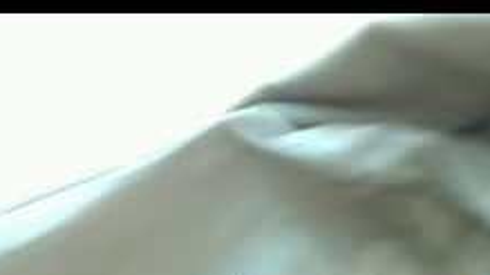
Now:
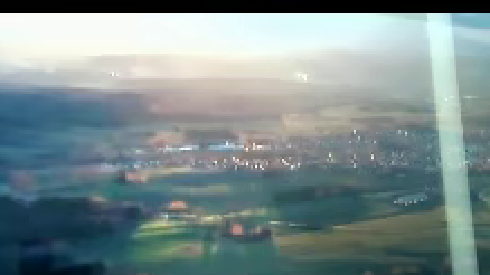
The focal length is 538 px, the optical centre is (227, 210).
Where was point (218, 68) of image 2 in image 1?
out of view
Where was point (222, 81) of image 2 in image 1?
out of view
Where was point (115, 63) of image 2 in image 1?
out of view
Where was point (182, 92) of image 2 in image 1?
out of view
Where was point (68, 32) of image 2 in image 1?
out of view
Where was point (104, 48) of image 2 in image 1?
out of view
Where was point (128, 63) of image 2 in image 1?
out of view
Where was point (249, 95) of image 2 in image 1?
out of view
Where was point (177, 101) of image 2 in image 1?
out of view
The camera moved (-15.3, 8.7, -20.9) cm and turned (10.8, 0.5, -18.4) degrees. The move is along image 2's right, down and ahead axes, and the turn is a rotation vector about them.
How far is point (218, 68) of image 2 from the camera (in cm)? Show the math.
In image 1: out of view, so can't triangulate
Estimated depth ≈ 46.4 cm
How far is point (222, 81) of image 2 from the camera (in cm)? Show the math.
In image 1: out of view, so can't triangulate
Estimated depth ≈ 46.4 cm
